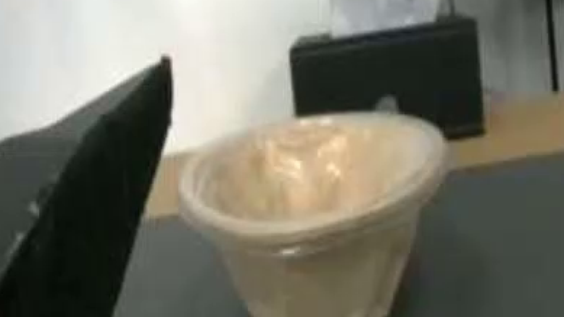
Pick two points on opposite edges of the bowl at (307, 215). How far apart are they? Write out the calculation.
True size: about 13.8 cm
Edges: (186, 166), (409, 257)
Size in the image = sqrt((409 - 186)^2 + (257 - 166)^2) = 241 px
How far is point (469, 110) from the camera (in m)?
0.748
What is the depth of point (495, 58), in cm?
305.0
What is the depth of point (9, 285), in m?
0.088
